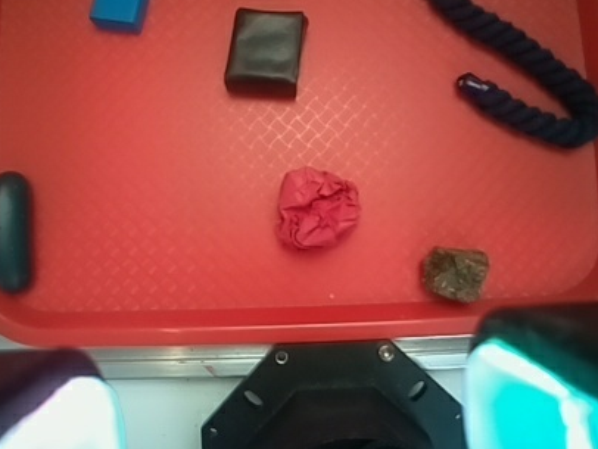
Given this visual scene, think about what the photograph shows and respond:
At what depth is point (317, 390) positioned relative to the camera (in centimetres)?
26.8

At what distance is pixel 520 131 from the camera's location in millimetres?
297

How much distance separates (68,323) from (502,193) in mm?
272

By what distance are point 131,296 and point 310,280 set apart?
10.7cm

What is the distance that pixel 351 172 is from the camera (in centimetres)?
29.7

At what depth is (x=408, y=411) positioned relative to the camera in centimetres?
27.1

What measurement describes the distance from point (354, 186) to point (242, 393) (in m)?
0.13

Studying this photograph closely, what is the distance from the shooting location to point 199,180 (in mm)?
294

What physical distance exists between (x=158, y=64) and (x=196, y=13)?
0.131 feet

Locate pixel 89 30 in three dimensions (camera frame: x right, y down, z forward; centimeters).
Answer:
(-13.2, -12.2, 29.5)

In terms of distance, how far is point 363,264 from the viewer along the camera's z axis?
29.5 centimetres

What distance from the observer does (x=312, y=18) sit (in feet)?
0.98

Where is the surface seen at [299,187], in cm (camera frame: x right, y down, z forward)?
(0.0, -2.0, 26.3)

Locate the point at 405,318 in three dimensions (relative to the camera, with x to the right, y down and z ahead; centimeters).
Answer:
(6.1, 5.4, 27.8)

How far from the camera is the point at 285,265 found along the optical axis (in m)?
0.29

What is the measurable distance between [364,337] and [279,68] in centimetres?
16.2

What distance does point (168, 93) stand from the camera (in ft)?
0.97

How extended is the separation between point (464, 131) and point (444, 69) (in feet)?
0.14
